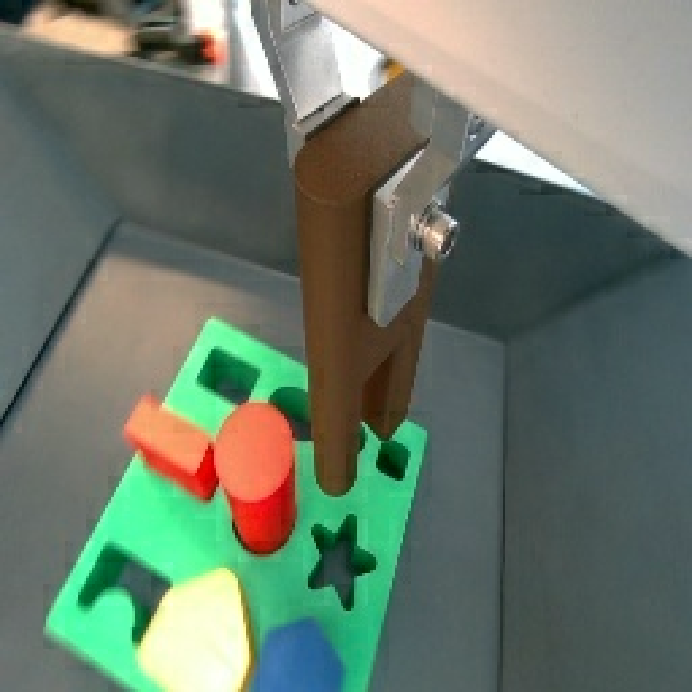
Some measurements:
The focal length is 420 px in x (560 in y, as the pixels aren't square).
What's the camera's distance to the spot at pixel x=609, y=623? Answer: 313 millimeters
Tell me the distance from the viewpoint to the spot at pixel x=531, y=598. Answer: 360 millimeters
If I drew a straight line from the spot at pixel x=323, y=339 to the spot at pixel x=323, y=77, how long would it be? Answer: 66 millimeters
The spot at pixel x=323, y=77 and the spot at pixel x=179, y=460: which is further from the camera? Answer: the spot at pixel x=179, y=460
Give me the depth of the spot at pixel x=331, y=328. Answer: 151 millimeters
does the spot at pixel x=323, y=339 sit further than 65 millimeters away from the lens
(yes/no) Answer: yes
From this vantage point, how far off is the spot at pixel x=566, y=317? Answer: 452 millimeters
